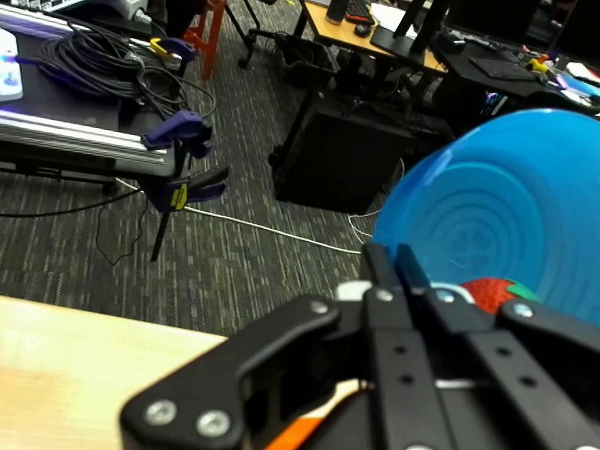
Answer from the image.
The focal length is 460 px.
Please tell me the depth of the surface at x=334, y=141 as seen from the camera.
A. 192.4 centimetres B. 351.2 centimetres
A.
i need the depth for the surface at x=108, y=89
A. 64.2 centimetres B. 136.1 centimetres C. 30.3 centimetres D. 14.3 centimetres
A.
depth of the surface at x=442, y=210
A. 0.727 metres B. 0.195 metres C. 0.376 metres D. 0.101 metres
B.
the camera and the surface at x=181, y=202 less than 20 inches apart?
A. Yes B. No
B.
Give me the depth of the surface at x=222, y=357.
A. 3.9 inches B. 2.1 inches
A.
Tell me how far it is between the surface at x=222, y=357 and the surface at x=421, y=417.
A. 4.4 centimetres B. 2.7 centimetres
A.
